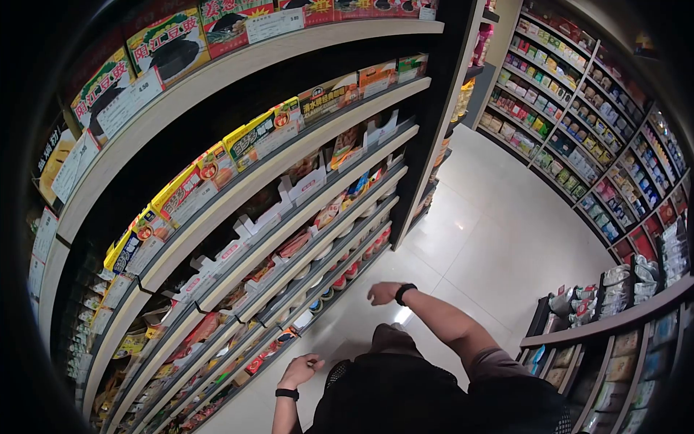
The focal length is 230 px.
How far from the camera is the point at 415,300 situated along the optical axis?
517mm

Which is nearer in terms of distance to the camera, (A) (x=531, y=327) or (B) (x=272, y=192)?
(B) (x=272, y=192)

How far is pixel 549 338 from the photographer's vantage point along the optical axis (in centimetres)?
93.8

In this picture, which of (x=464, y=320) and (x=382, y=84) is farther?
(x=382, y=84)

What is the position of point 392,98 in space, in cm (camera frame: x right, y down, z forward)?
(11.0, -30.6, 51.3)

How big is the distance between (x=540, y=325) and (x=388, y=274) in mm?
1394

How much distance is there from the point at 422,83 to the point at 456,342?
2.290 ft

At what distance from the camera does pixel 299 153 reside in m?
0.40

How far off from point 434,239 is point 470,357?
4.947ft

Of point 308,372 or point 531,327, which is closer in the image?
point 308,372

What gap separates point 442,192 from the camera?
2092mm

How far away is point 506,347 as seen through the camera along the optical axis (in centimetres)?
119.9

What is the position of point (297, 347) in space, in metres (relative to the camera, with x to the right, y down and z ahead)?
(-0.332, 0.827, 1.248)

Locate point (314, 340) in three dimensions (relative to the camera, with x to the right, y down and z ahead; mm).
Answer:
(-231, 817, 1323)

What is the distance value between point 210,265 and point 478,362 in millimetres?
567

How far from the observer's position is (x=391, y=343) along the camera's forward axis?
56.6 centimetres

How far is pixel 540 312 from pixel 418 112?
1.86 metres

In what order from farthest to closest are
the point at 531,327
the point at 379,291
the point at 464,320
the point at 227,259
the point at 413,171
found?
the point at 531,327
the point at 413,171
the point at 379,291
the point at 227,259
the point at 464,320

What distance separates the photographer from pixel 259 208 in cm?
49.1

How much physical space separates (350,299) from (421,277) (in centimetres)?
52.7

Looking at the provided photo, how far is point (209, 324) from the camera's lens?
0.51 m

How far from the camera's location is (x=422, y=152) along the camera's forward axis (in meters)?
0.84

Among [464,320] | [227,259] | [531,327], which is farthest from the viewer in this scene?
[531,327]
